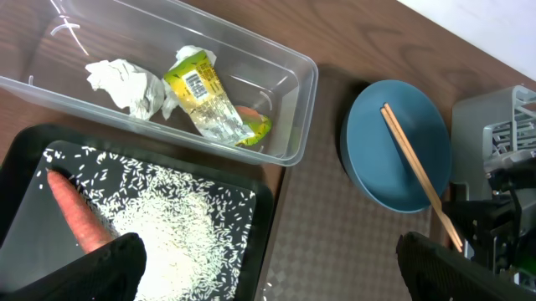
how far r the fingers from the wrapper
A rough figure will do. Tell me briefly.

0.25 m away.

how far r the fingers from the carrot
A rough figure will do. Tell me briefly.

0.28 m away.

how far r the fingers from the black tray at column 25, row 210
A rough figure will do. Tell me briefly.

0.32 m away.

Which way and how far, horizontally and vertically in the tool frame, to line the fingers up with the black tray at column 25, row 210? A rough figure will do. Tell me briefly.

Go 0.26 m to the left and 0.11 m down.

